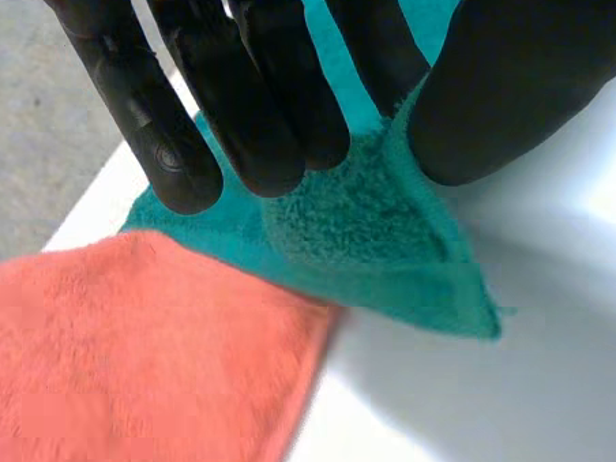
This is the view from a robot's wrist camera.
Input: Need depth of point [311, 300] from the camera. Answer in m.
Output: 0.245 metres.
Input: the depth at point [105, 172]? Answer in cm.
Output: 63.2 centimetres.
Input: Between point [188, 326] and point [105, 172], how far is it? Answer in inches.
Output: 15.6 inches.
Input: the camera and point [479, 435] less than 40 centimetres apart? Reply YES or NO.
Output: YES.
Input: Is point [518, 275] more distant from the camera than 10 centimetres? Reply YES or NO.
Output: YES.
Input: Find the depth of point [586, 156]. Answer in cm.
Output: 19.2 centimetres.
